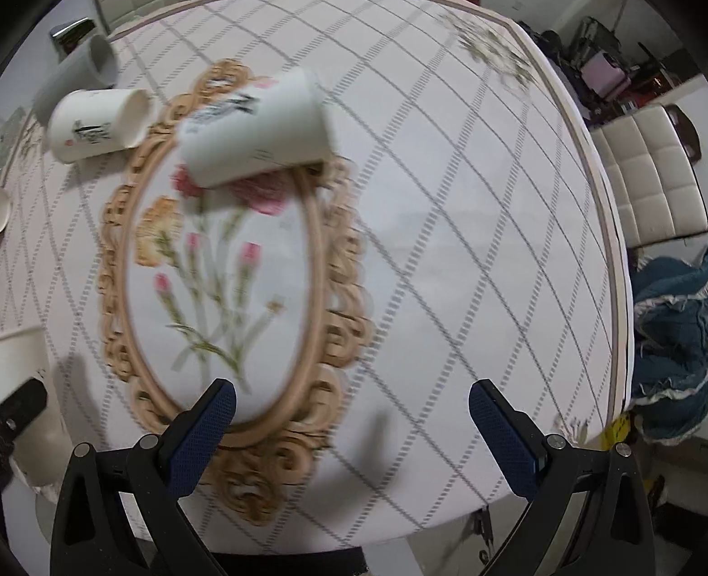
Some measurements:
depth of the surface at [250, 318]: 6.8 inches.
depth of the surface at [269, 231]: 7.1 inches.
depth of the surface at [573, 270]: 8.6 inches.
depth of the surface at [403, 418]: 7.2 inches.
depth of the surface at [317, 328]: 7.0 inches.
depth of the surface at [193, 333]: 6.5 inches.
